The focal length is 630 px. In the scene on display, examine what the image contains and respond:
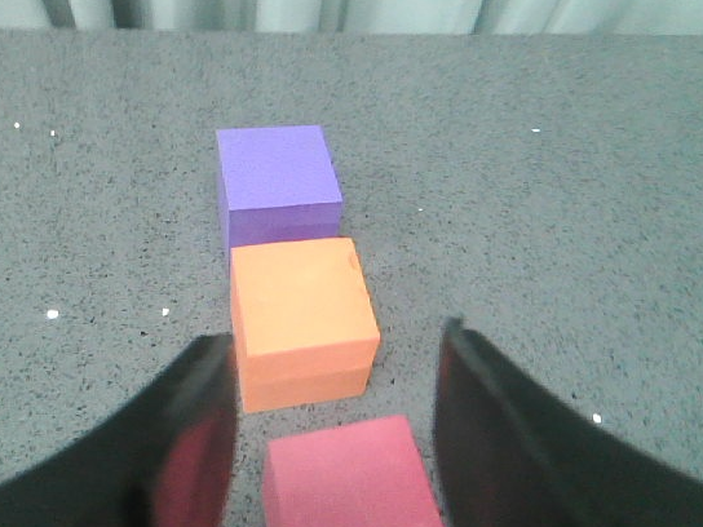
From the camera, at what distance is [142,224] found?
0.38 meters

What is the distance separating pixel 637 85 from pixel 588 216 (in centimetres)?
17.7

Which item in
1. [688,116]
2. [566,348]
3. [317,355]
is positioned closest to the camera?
[317,355]

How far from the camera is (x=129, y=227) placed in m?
0.38

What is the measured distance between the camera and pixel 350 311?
0.962 ft

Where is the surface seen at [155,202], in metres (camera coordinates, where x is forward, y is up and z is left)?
(0.390, 0.038, 0.122)

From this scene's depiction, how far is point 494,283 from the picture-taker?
392 mm

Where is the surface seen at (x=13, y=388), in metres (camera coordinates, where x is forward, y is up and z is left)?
(0.309, -0.060, 0.163)

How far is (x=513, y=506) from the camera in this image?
0.277 ft

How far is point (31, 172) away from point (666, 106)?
0.49m

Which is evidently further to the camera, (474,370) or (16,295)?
(16,295)

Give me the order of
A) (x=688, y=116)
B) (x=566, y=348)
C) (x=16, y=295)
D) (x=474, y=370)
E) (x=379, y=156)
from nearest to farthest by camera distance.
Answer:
1. (x=474, y=370)
2. (x=16, y=295)
3. (x=566, y=348)
4. (x=379, y=156)
5. (x=688, y=116)

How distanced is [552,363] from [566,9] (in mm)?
348

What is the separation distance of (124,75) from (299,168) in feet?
0.64

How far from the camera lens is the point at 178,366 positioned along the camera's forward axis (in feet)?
0.34

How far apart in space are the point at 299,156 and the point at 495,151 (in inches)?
7.10

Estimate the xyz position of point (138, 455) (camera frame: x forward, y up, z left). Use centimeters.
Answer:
(7.7, -2.3, 2.5)

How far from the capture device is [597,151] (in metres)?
0.48

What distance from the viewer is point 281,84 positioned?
476 millimetres

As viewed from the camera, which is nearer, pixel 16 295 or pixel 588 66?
pixel 16 295

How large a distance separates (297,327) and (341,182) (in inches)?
6.43

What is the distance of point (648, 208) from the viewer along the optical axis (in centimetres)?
45.2

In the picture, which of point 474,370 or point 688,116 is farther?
point 688,116
